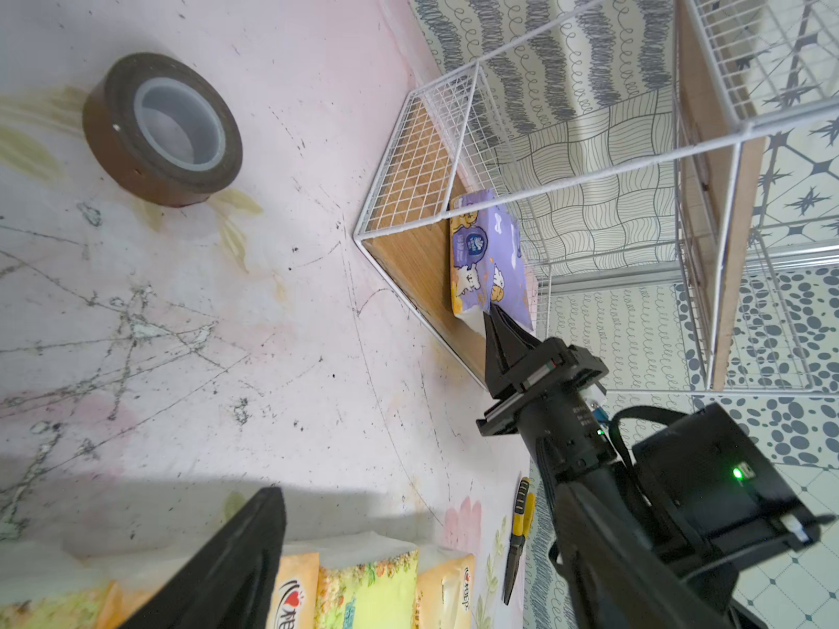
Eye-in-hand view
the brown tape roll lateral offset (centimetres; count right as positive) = -11.8
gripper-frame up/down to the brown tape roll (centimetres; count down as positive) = -8.1
